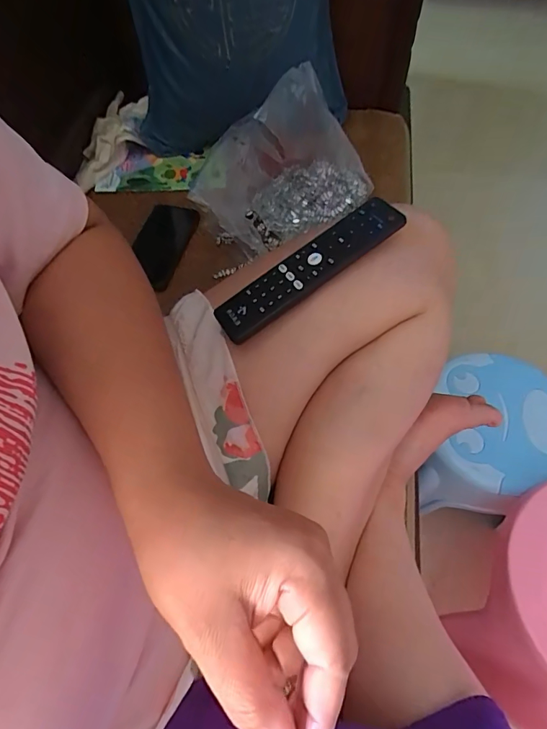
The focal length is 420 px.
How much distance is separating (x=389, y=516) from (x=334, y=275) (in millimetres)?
240

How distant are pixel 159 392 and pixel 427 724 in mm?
263

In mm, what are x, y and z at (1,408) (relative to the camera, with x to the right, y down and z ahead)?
(-116, 19, 182)

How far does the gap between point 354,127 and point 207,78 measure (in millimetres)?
303

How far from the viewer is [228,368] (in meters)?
0.35

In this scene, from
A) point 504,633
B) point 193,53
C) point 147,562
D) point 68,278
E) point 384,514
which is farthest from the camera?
point 193,53

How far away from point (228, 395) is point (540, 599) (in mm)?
539

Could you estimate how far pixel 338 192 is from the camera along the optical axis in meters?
0.69

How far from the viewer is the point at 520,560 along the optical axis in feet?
1.90

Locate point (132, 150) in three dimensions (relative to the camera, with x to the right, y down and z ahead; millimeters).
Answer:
(-253, -384, 774)

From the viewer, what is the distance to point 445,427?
0.46m

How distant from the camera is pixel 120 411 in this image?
219 mm

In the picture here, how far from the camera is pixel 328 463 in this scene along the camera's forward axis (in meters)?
0.36

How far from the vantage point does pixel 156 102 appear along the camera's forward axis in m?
0.73

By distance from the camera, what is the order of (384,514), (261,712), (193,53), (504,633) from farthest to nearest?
(193,53), (504,633), (384,514), (261,712)

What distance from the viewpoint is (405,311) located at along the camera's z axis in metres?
0.36

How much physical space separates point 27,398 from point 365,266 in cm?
25.4

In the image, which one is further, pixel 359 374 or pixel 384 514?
pixel 384 514

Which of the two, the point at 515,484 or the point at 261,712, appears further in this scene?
the point at 515,484

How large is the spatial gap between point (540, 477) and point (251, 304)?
597 mm

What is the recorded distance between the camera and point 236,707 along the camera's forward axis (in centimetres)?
15.2

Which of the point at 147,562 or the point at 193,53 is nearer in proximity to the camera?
the point at 147,562

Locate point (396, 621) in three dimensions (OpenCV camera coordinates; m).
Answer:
(0.099, 0.208, 0.335)
